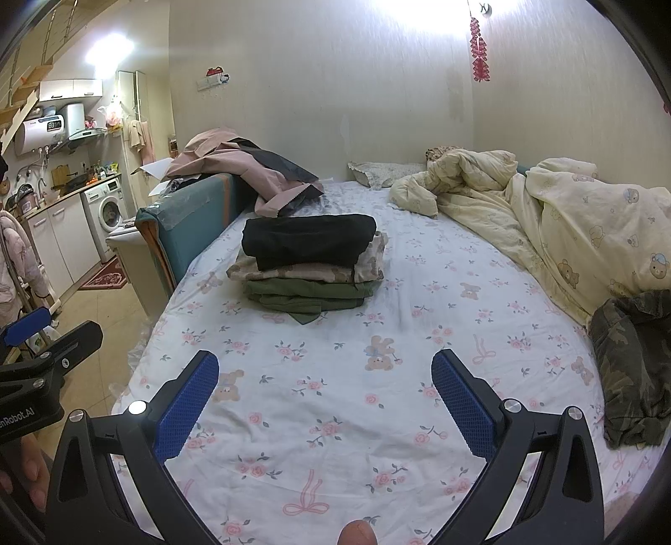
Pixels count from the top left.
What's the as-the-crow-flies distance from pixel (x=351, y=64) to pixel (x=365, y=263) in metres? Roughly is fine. 1.45 m
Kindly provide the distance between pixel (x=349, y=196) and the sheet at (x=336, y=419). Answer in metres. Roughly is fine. 1.08 m
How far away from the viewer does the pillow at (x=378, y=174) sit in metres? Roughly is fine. 1.32 m
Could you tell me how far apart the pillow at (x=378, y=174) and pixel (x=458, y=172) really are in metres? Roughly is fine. 0.53 m
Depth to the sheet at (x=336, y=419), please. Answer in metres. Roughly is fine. 0.30 m
